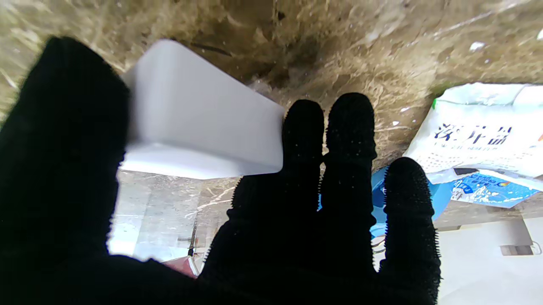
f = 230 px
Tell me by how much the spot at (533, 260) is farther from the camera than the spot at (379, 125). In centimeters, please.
28.1
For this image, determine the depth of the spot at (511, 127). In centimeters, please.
11.9
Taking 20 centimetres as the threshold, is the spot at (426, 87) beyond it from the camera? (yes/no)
No.
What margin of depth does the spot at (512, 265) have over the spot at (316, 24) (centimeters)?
35.8
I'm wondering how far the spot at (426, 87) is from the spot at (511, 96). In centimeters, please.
4.2
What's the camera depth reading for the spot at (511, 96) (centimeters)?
11.4
